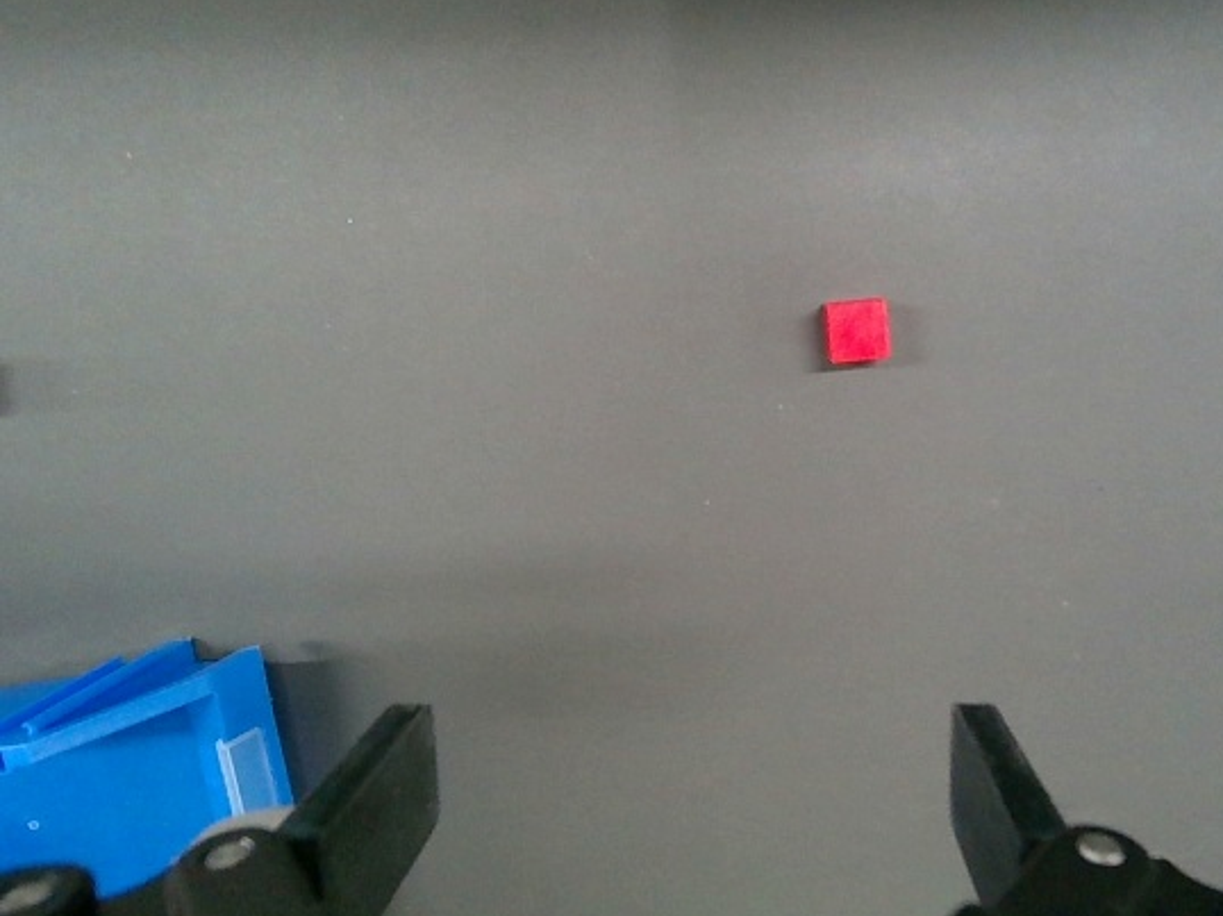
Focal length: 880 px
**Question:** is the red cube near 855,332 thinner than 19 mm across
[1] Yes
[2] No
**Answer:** 2

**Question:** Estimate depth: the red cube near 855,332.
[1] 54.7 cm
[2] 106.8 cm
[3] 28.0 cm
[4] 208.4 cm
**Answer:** 1

